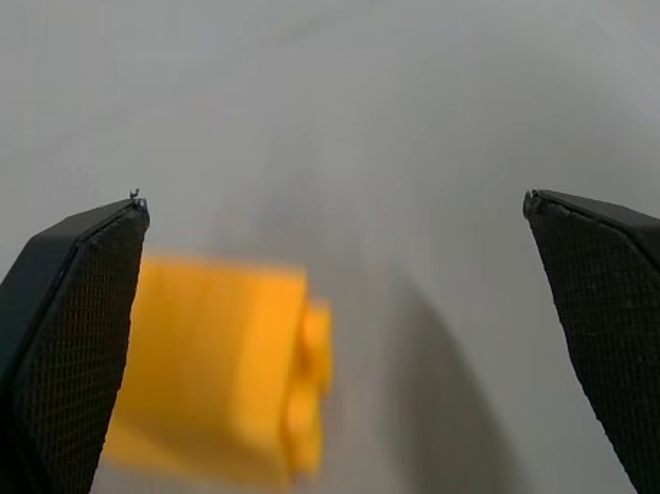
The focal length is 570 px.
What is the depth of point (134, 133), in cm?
20.9
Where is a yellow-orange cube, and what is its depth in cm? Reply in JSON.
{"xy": [225, 365], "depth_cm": 10.3}
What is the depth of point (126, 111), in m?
0.22
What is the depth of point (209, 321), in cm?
10.9
